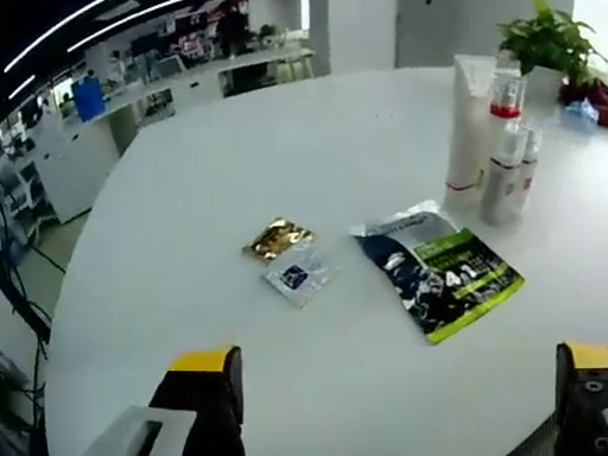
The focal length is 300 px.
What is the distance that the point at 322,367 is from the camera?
0.218 m

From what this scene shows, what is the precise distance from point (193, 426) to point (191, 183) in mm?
491

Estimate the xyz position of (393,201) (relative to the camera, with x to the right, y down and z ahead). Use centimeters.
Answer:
(11.4, -3.4, 36.4)

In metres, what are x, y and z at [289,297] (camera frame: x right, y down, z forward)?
(-0.016, 0.066, 0.279)

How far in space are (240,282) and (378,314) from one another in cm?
14.7

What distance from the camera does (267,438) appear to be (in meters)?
0.180

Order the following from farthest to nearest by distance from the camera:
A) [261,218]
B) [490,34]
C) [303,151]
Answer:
1. [490,34]
2. [303,151]
3. [261,218]

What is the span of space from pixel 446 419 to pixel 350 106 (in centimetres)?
71.0

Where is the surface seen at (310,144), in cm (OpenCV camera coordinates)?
(0.7, -15.6, 54.4)

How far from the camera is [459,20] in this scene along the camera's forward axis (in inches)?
82.92

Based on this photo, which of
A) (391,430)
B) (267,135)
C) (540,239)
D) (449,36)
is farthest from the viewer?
(449,36)

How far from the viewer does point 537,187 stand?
336mm

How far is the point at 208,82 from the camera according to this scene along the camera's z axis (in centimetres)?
204.6

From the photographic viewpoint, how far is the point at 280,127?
0.646 m

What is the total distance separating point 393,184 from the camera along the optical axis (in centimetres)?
39.6

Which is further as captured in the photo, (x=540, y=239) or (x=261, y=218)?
(x=261, y=218)

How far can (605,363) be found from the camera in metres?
0.051

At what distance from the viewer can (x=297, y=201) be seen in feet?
1.315

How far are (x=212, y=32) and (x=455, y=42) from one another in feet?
11.698

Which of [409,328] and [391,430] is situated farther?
[409,328]

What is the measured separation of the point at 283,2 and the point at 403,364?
20.628 ft

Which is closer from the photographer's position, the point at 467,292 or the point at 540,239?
the point at 467,292

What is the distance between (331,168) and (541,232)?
1.053 feet
